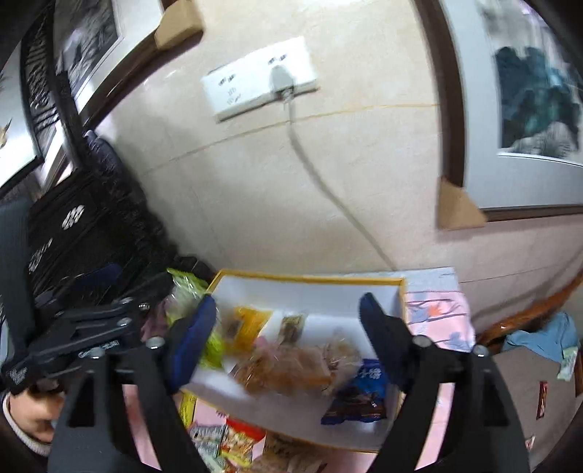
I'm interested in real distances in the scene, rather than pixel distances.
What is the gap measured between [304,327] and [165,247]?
1.132 ft

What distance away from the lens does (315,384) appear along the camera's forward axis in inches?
10.14

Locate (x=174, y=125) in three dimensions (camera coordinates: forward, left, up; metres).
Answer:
(0.343, 0.216, 0.213)

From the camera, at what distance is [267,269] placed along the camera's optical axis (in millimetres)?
536

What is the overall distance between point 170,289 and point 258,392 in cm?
26.3

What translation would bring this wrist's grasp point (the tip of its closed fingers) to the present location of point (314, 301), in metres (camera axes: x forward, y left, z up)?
(0.240, -0.042, -0.071)

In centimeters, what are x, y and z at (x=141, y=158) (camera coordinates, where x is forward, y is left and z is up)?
(40.6, 33.7, 18.2)

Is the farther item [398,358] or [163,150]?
[163,150]

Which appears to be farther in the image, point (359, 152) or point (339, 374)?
point (359, 152)

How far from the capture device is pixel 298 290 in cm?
36.1

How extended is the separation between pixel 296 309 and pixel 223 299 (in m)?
0.141

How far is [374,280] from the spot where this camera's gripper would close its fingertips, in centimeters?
20.4

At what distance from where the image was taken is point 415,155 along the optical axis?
0.950 ft

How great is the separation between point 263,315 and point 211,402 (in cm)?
20.4

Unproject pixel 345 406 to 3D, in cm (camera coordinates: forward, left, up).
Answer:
(23.6, -7.7, -23.2)

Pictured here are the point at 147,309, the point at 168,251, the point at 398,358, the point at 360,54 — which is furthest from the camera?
the point at 168,251

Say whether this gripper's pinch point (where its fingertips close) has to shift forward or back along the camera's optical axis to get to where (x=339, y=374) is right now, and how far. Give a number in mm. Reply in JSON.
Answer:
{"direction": "forward", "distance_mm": 120}

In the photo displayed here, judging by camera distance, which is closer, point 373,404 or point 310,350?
point 373,404

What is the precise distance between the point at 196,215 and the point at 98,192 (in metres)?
0.263

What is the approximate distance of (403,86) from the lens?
9.01 inches

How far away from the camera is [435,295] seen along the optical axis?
0.356 metres

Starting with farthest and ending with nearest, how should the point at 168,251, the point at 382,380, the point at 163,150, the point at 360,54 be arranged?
the point at 168,251
the point at 163,150
the point at 382,380
the point at 360,54

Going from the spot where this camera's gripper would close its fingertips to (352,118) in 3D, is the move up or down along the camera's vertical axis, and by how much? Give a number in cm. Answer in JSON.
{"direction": "up", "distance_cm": 21.0}

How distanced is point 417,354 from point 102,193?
601 mm

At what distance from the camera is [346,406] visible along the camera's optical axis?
236 millimetres

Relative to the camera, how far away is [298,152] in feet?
1.105

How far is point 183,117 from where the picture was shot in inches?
13.01
